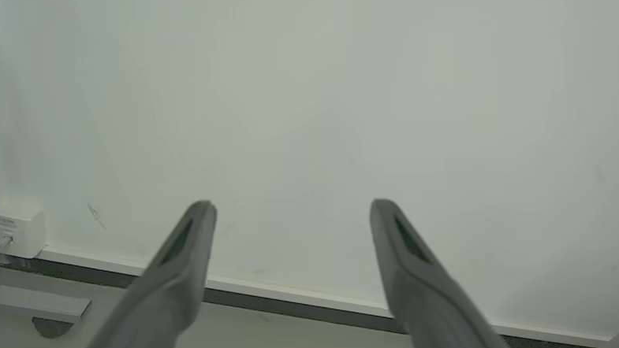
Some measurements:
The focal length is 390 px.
Can you tell how far the point at 497,84 is from the camera? Report lengths in mm. Just the number.
618

depth from camera for the point at 401,291
Report lengths in mm. Just the number.
83

Depth estimate for the point at 61,246, please. Report lengths in mm. Just the number.
731

Tell me how far it is between the point at 568,9 and the point at 401,291. Report lengths in mm. Just the number.
665

Where along the depth axis is the point at 96,25, counting from the camera? Report lengths in mm. Just the number.
571

For this image, determine the depth of the point at 323,153. Report lengths in mm. Just the number.
661

